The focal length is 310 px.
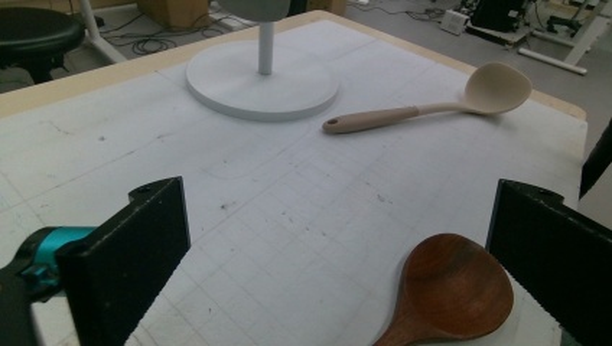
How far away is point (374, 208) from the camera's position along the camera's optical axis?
11.50 inches

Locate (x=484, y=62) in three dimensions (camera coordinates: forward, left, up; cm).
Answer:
(231.6, -132.4, 82.1)

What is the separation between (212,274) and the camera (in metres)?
0.23

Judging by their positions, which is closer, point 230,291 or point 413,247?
point 230,291

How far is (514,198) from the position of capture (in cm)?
7.3

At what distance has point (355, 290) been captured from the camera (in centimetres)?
23.1

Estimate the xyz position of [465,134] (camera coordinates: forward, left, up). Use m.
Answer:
(0.404, -0.206, 0.049)

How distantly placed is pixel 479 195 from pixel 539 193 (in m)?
0.28

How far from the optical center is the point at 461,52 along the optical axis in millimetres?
2399

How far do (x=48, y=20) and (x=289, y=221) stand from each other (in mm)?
1160

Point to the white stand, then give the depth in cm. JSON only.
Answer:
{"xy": [263, 82], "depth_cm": 41.2}

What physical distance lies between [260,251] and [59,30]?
1.09 metres

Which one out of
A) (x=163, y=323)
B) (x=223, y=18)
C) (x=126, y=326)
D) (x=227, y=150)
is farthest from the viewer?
(x=223, y=18)

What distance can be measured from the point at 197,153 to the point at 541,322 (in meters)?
0.33

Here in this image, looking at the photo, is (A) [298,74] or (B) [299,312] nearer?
(B) [299,312]

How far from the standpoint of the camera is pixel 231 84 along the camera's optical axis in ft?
1.31

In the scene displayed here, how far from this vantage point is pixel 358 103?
16.84 inches

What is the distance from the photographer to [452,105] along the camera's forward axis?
426 millimetres
